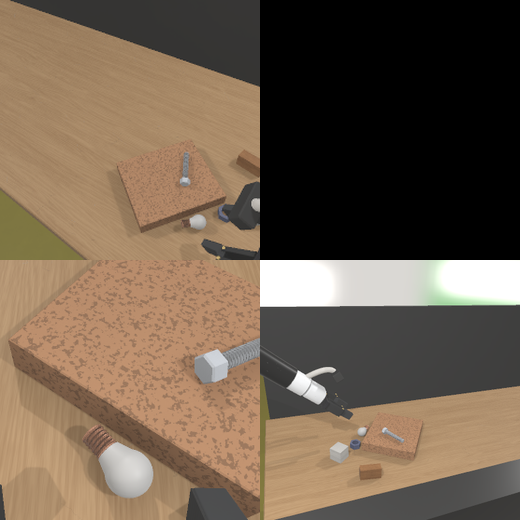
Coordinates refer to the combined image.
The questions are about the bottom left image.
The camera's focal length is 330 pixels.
What's the distance from my viewpoint to the bulb at 120,464? (Unit: centimetres) Answer: 15.6
Give the 3D distance separating the bolt at 220,363 and the bulb at 120,464. (Unit: centimetres) Answer: 7.3
What's the spatial distance between the spot at 211,452 and the spot at 147,398? (Unit: centimetres) Answer: 4.2
